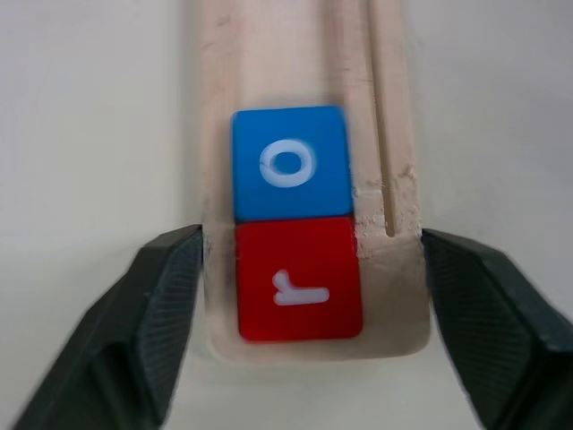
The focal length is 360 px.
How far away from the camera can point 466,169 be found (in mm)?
102

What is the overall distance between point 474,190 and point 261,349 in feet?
0.247

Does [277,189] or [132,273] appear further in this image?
[277,189]

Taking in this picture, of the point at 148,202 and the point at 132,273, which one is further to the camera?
the point at 148,202

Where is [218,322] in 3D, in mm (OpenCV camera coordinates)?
(-18, 28, 95)

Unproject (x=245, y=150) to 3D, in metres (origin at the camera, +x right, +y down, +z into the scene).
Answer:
(-0.011, -0.019, 0.098)

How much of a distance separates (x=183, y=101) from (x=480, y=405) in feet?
0.386

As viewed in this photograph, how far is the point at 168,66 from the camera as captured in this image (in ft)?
0.378

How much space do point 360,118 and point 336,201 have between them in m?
0.027

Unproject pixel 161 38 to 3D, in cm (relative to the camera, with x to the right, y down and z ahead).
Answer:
(-4.2, -6.1, 11.7)

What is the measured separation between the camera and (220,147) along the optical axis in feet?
0.341

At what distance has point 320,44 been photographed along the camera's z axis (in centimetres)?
10.9

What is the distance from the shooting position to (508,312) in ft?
0.216

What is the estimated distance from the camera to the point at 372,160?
3.91 inches

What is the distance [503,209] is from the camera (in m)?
0.099

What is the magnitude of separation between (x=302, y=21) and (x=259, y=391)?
113 millimetres

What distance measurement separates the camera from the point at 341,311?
0.090 m

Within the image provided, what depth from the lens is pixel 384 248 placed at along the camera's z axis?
95 millimetres

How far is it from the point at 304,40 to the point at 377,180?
2.01 inches

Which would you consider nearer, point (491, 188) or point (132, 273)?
point (132, 273)

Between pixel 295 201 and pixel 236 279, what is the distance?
0.026 m
